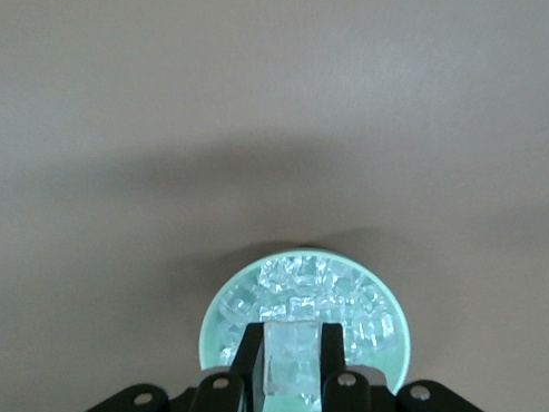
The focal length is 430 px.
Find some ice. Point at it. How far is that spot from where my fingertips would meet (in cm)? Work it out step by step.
Where the fingertips would meet: pixel (293, 346), depth ~ 16.4 cm
Ice: pixel (291, 341), depth ~ 15.1 cm
Ahead = object depth - fingertip depth = 15.1 - 16.4 = -1.3 cm
Right of the fingertips ~ 0.0 cm
Down from the fingertips ~ -0.7 cm
Total distance = sqrt(ahead**2 + right**2 + down**2) = sqrt((-1.3)**2 + 0.0**2 + (-0.7)**2) = 1.5 cm
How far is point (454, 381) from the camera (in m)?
0.34
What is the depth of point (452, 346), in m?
0.33
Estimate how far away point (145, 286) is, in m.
0.32
